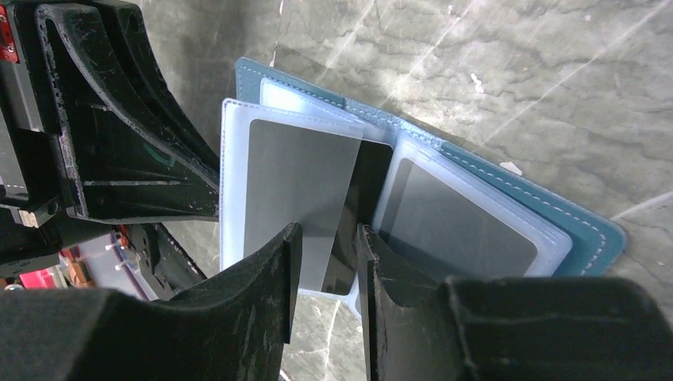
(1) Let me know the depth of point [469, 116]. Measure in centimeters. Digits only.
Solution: 11.3
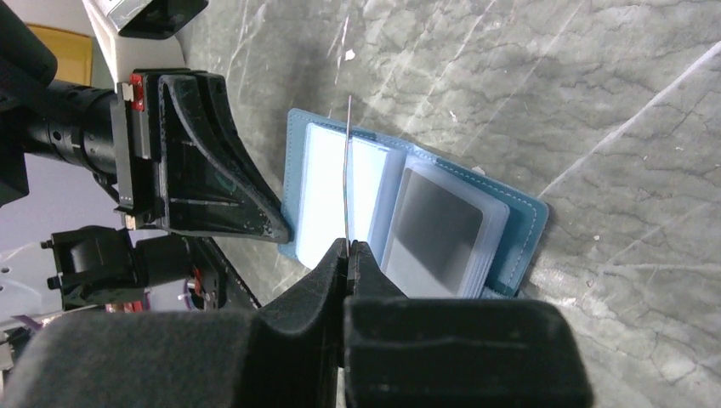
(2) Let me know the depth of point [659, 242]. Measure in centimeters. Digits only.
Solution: 12.4
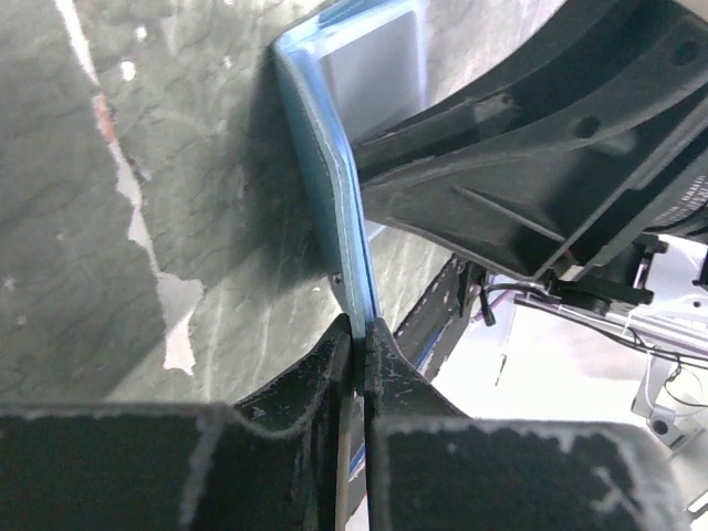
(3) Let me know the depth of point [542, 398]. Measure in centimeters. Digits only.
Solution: 101.5
